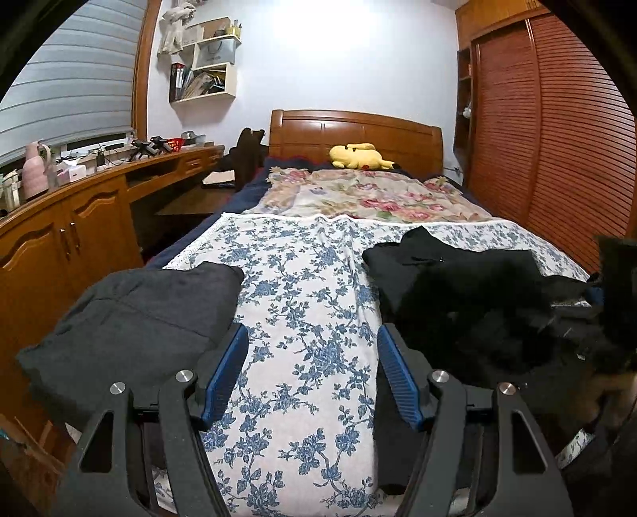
Give a pixel on a wooden headboard, and its distance along the optical axis in centimeters. column 354, row 129, 169 cm
I need to know which is nearer the camera, the spot at column 427, row 116 or the spot at column 481, row 93. Answer in a sentence. Pretty sure it's the spot at column 481, row 93.
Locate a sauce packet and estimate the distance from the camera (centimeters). No sauce packet in view, so I can't say.
Does the photo show a folded dark grey garment? yep
yellow plush toy visible? yep
Do you have the flowered quilt in sight? yep
